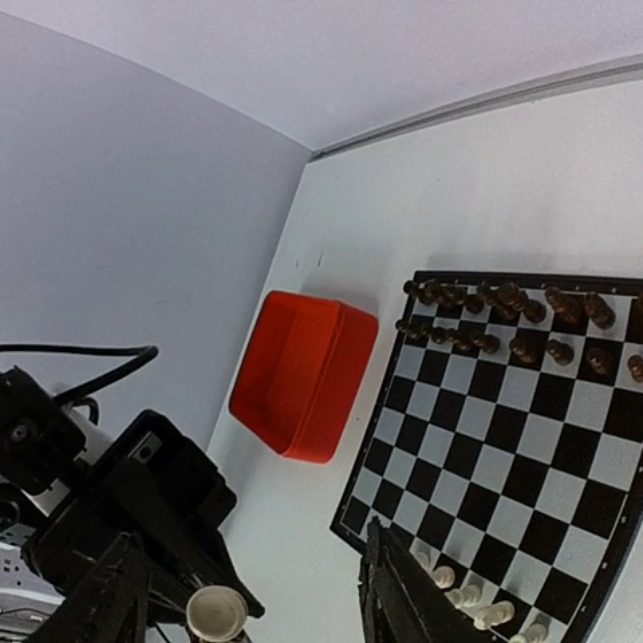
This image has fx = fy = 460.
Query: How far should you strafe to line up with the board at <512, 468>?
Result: right 19.4 cm
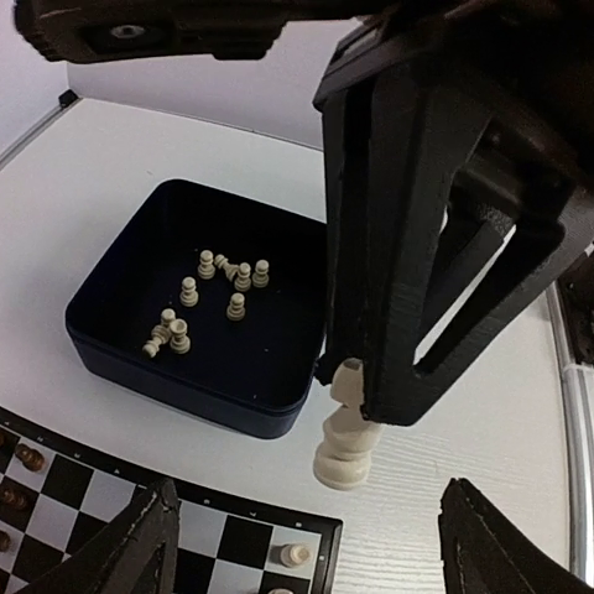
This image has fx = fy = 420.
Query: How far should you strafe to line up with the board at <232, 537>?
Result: left 5.1 cm
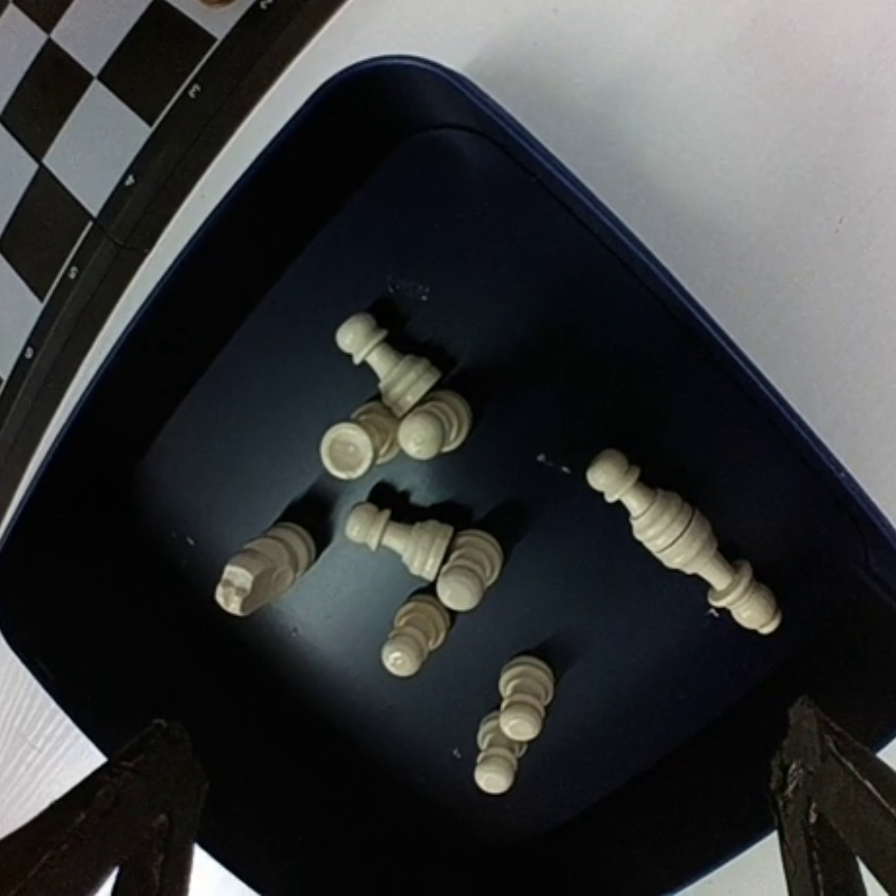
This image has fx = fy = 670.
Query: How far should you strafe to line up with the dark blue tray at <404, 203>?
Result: left 2.0 cm
